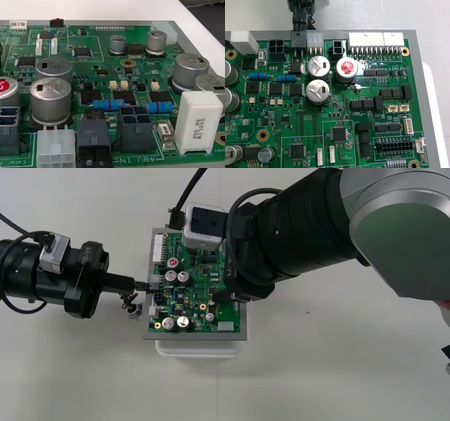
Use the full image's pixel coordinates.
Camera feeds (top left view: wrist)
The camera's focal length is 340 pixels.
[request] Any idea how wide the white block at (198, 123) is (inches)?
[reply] about 0.6 in
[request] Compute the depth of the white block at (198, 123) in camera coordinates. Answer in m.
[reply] about 0.133 m
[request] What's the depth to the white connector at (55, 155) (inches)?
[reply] about 4.9 in
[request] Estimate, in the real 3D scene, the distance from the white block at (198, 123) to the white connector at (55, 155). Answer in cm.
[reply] about 5.7 cm
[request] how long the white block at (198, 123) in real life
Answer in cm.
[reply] about 2.6 cm
